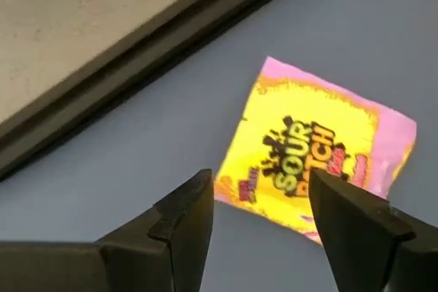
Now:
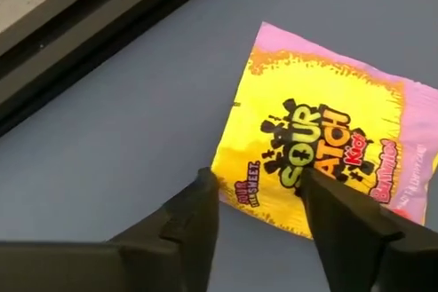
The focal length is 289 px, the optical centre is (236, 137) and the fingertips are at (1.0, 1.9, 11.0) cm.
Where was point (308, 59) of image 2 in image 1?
[303, 85]
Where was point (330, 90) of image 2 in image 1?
[321, 110]
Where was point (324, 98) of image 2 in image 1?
[315, 117]
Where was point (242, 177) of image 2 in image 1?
[245, 179]
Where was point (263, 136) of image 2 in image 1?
[263, 147]
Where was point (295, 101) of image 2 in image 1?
[292, 118]
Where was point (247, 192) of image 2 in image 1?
[247, 192]
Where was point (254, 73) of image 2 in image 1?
[260, 93]
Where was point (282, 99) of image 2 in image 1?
[282, 115]
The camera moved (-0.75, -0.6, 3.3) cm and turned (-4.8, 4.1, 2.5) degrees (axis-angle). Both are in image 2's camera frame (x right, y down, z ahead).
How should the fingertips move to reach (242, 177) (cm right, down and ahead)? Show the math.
Same point in image 1: (245, 179)
Lens distortion: small
Without the rotation = (245, 179) rotated by (4.8, -4.1, -2.5) degrees = (226, 155)
Parallax in y = 155 - 177 = -22 px
Pixels from centre = 155 - 137 = 18 px
Depth = (focal length * move down - pixels from centre * move ahead) / parallax = (289 * (-0.6) - 18 * 3.3) / (-22) = (-173.4 - 59.4) / (-22) = -232.8 / (-22) = 10.6 cm
Right of the camera = (x - centre x) * depth / focal length = (242 - 236) * 10.6 / 289 = 0.2 cm
Down from the camera = (y - centre y) * depth / focal length = (177 - 137) * 10.6 / 289 = 1.5 cm
From the fingertips = (right, down, depth) - fingertips = (0.2, 1.5, 10.6) - (1.0, 1.9, 11.0) = (-0.8, -0.4, -0.4) cm
Between the fingers? yes
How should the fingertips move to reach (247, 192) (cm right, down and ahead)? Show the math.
Same point in image 1: (247, 192)
Lens distortion: small
Without the rotation = (247, 192) rotated by (4.8, -4.1, -2.5) degrees = (228, 167)
Parallax in y = 167 - 192 = -25 px
Pixels from centre = 167 - 137 = 30 px
Depth = (focal length * move down - pixels from centre * move ahead) / parallax = (289 * (-0.6) - 30 * 3.3) / (-25) = (-173.4 - 99) / (-25) = -272.4 / (-25) = 10.9 cm
Right of the camera = (x - centre x) * depth / focal length = (247 - 236) * 10.9 / 289 = 0.4 cm
Down from the camera = (y - centre y) * depth / focal length = (192 - 137) * 10.9 / 289 = 2.1 cm
From the fingertips = (right, down, depth) - fingertips = (0.4, 2.1, 10.9) - (1.0, 1.9, 11.0) = (-0.6, 0.2, -0.1) cm
Between the fingers? yes
